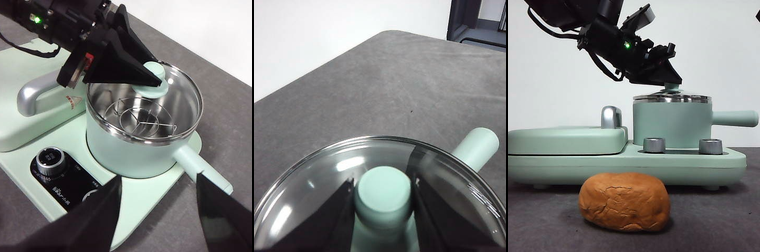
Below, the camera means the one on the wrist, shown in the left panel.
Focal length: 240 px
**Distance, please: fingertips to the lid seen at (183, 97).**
233 mm

